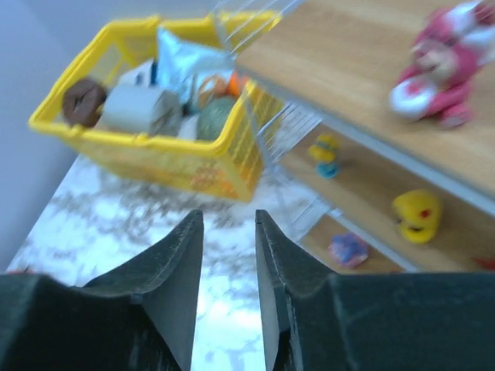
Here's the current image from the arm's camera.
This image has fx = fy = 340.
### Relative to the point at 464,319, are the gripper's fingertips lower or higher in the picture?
higher

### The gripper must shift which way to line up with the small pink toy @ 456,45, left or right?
right

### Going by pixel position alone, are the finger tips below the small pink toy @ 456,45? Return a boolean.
true

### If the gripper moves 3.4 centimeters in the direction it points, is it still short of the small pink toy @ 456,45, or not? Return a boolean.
true

